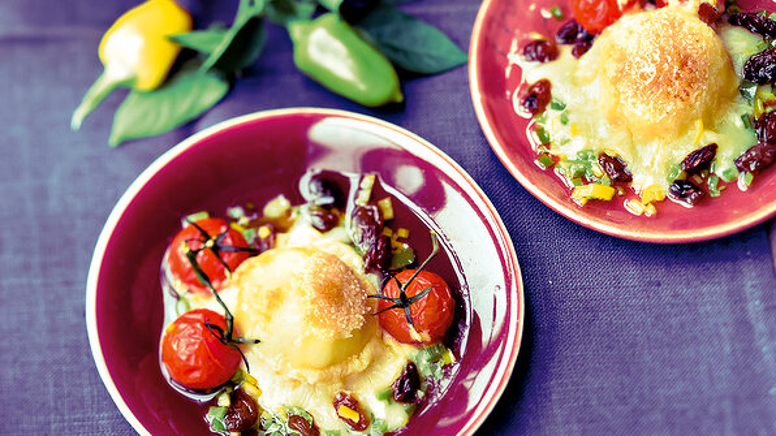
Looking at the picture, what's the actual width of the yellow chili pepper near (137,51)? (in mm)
29 mm
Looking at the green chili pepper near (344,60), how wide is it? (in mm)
24 mm
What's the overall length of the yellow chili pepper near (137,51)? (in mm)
62 mm
